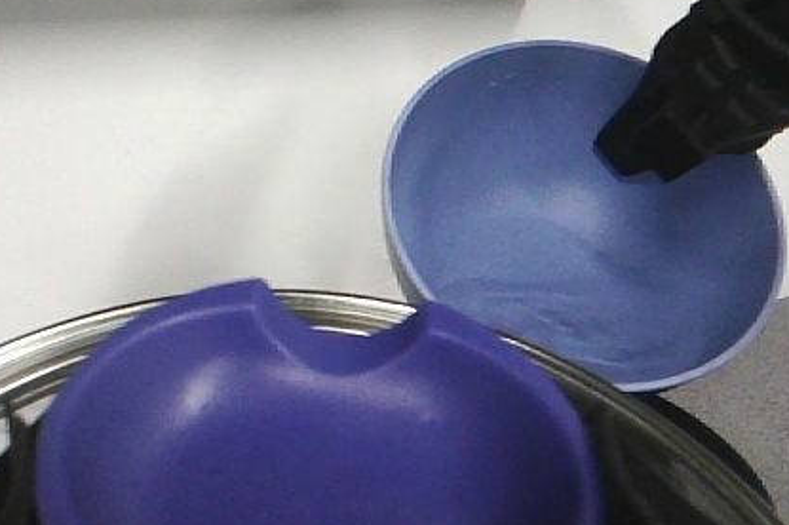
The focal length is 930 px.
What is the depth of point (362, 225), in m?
0.567
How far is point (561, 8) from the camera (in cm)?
58.6
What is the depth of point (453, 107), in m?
0.373
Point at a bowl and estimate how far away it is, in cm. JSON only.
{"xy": [643, 278], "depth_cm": 37.4}
